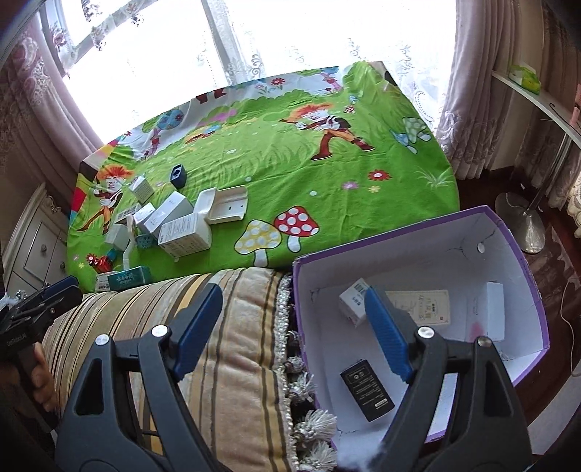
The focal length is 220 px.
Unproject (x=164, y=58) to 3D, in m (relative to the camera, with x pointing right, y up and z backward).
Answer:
(-0.455, 0.588, -0.521)

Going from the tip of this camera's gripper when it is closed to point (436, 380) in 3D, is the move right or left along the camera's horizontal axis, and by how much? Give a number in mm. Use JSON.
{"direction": "right", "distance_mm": 42}

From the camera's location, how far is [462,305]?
0.876ft

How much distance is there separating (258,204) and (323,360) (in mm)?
247

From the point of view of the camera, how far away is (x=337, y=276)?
304 millimetres

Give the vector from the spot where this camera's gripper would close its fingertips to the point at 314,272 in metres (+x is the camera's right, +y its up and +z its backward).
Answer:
(0.025, -0.023, -0.150)

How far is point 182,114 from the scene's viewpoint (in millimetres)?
624

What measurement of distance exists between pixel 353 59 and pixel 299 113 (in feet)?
1.257

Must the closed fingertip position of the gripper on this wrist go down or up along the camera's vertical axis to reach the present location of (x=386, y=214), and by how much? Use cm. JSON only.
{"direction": "up", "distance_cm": 5.2}

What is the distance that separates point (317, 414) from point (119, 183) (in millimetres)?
705

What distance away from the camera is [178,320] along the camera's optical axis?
80 mm

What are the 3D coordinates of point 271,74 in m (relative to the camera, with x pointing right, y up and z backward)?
(-0.079, 0.516, -0.636)

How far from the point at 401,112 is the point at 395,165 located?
12.0 cm

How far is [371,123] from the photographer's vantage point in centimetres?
40.0

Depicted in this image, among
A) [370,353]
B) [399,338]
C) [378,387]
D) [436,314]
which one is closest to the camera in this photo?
[399,338]

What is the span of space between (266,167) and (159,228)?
208 millimetres

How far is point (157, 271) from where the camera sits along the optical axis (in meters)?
0.296

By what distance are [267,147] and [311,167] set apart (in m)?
0.121

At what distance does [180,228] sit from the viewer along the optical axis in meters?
0.281

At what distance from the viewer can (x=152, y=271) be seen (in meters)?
0.298

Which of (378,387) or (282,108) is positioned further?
(282,108)

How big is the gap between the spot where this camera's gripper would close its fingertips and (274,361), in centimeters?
8.4

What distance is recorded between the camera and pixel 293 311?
22.8 centimetres

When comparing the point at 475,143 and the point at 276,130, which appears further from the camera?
the point at 475,143

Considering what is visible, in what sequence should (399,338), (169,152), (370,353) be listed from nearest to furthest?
1. (399,338)
2. (370,353)
3. (169,152)

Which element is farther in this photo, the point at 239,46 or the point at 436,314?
the point at 239,46

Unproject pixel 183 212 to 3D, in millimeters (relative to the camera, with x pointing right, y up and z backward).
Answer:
(-182, 21, -336)
